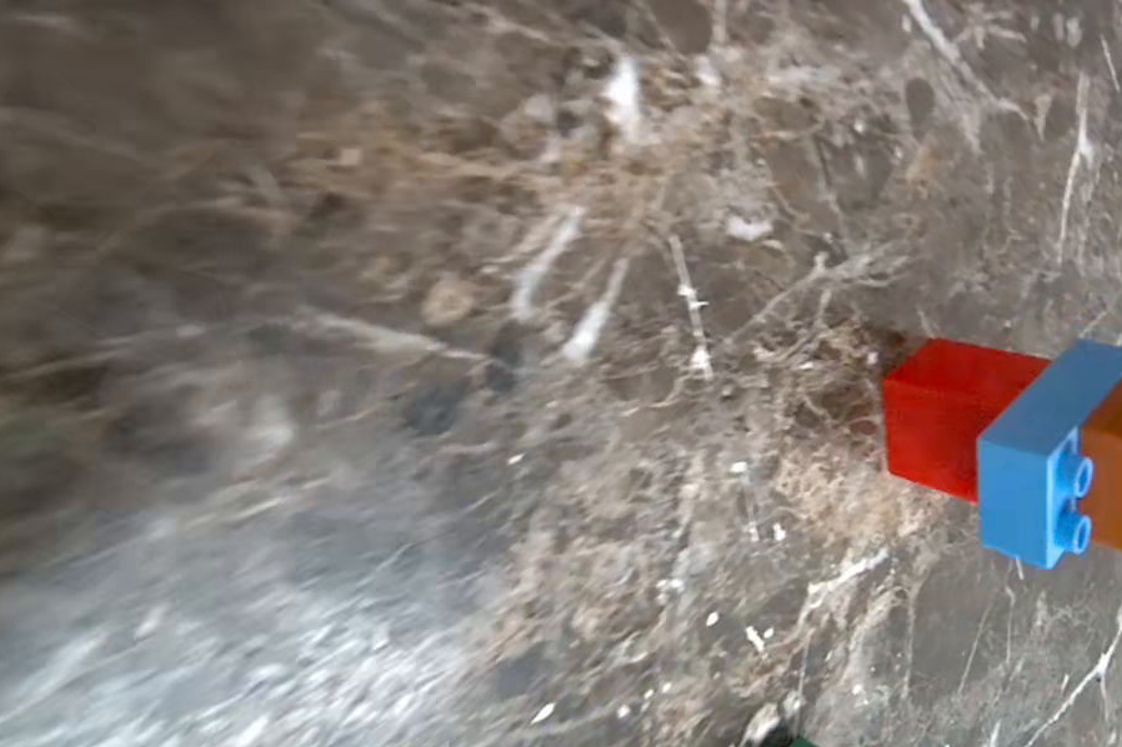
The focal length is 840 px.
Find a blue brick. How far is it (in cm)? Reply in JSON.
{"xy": [1033, 467], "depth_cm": 20.7}
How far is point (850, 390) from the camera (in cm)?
24.3
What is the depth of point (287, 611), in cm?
13.6
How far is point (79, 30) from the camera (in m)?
0.106
